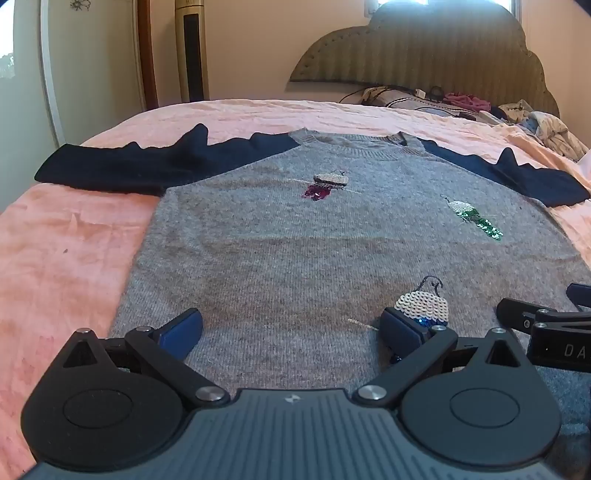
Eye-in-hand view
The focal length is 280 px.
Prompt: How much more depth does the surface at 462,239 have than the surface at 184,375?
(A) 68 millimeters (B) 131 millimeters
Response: (B)

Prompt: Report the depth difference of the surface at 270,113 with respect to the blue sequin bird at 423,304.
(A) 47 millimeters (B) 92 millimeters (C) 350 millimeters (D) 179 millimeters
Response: (C)

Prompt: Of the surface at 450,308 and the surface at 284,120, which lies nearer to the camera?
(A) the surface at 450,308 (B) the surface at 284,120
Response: (A)

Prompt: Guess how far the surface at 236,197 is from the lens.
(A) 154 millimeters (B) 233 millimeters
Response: (B)

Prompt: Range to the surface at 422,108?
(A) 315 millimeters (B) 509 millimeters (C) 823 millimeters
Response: (C)

